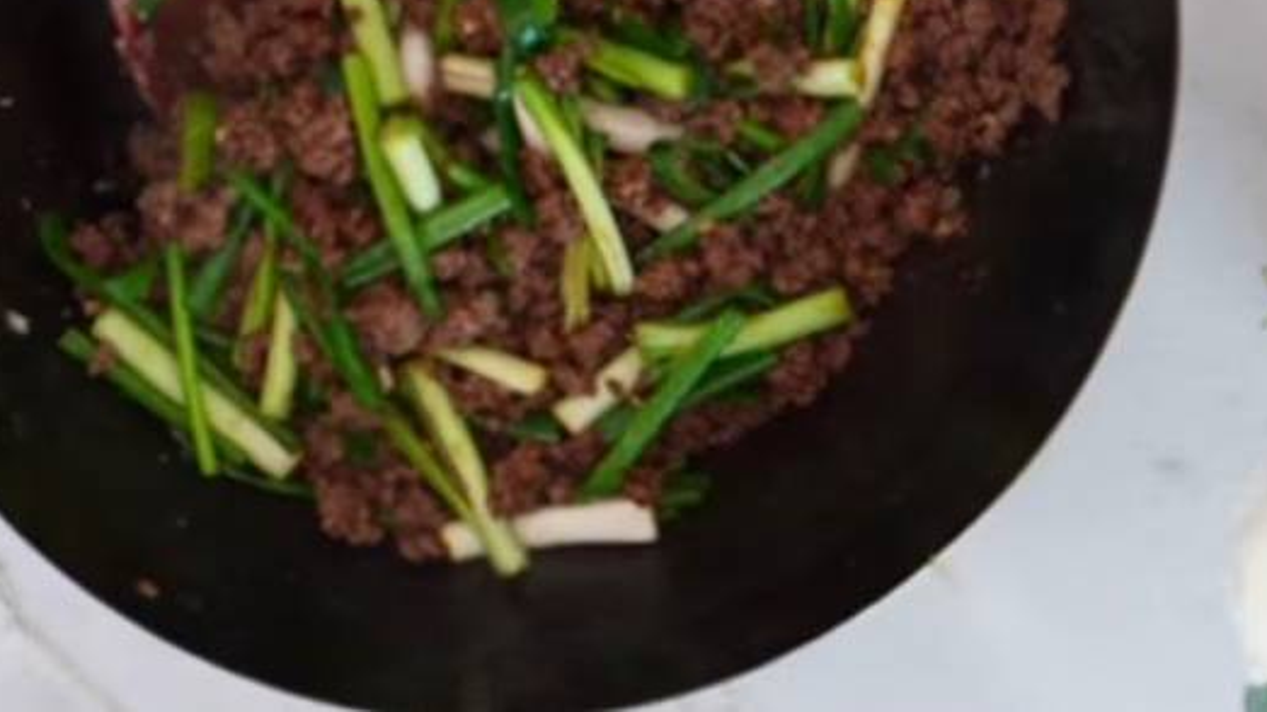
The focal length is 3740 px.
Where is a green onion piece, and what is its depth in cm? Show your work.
Location: (388, 185)
Opposite edges: (347, 56), (432, 316)
Size in the image = sqrt((432 - 347)^2 + (316 - 56)^2) = 274 px
True size ≈ 6.2 cm
Distance from the camera = focal length * true size / size in the image = 3740 * 6.2 / 274 = 84.6 cm
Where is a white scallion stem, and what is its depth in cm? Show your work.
Location: (565, 529)
Opposite edges: (444, 541), (655, 519)
Size in the image = sqrt((655 - 444)^2 + (541 - 519)^2) = 212 px
True size ≈ 5.0 cm
Distance from the camera = focal length * true size / size in the image = 3740 * 5.0 / 212 = 88.2 cm
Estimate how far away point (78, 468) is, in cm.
88.6
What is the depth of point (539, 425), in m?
0.871
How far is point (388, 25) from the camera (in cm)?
85.0
